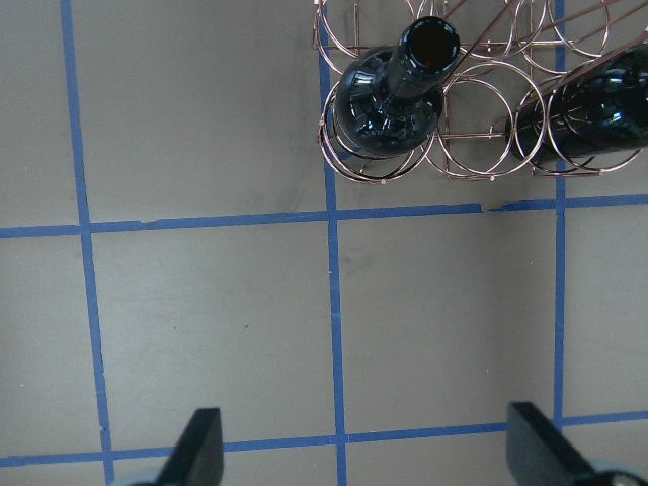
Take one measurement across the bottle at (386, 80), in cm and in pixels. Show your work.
Physical size ~ 6.4 cm
Endpoints: (346, 69), (441, 96)
Apparent size = sqrt((441 - 346)**2 + (96 - 69)**2) = 99 px
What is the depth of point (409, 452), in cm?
50.5
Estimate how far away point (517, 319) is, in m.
0.495
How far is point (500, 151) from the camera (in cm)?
47.5
